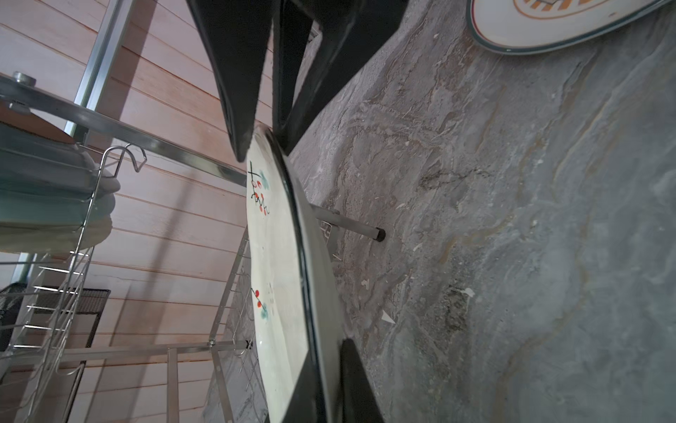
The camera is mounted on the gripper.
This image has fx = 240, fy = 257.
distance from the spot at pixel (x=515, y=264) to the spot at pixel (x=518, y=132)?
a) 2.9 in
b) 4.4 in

b)

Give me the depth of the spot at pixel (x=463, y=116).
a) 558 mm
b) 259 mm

b)

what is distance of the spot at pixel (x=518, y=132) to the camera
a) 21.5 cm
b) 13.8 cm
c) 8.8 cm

a)

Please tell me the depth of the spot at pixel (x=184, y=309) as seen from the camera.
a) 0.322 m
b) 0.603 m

b)

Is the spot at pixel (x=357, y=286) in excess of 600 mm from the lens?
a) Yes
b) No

b)

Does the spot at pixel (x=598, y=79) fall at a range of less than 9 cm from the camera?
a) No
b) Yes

a)

